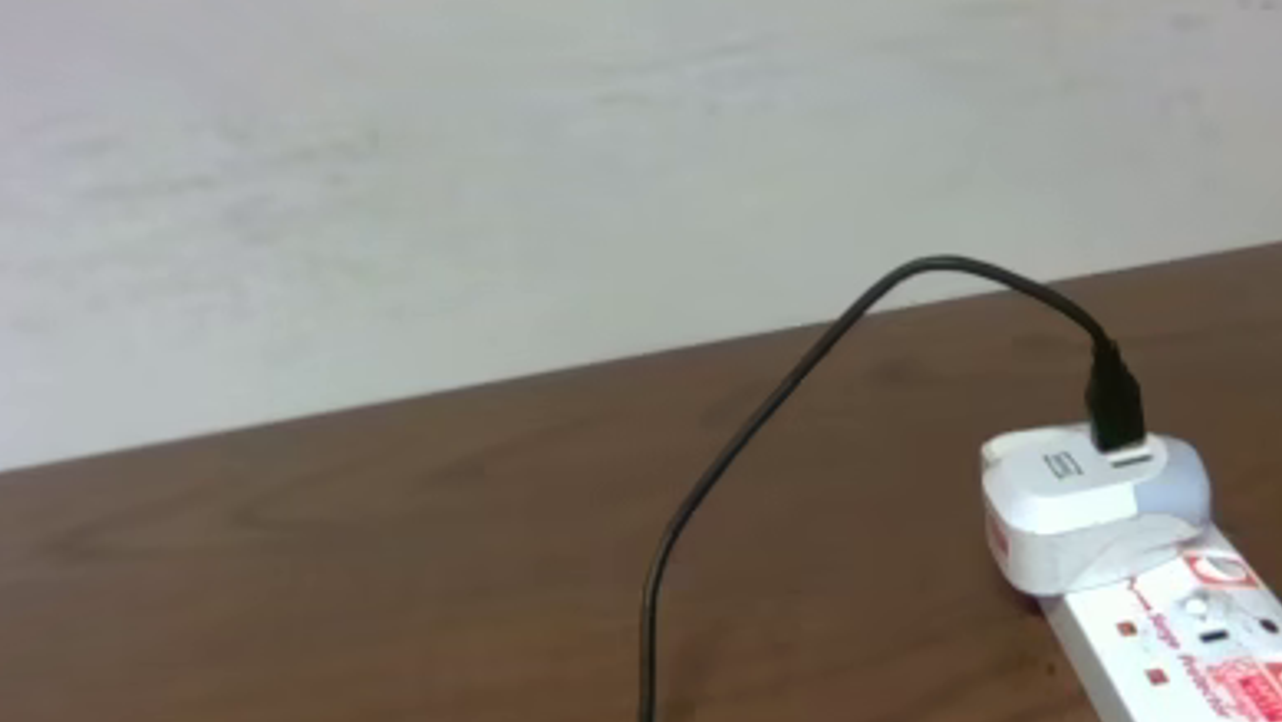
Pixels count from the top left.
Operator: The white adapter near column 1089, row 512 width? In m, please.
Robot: Just about 0.048m.
